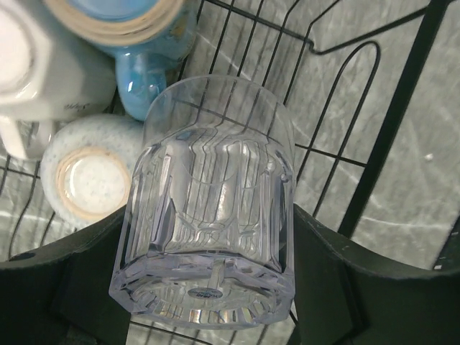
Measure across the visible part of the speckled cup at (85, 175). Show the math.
Physical span ≈ 8.3 cm
Opposite edges: (72, 223), (102, 114)
Span in the image = √((102 − 72)² + (223 − 114)²) = 113 px
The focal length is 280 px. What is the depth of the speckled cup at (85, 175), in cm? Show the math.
Depth = focal length × physical span ÷ span in the image = 280 × 8.3 ÷ 113 = 20.6 cm
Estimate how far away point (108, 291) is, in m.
0.096
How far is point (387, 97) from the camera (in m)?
0.313
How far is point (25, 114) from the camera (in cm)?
17.4
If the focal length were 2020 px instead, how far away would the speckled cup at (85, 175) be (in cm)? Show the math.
Depth = focal length × physical span ÷ span in the image = 2020 × 8.3 ÷ 113 = 148.4 cm
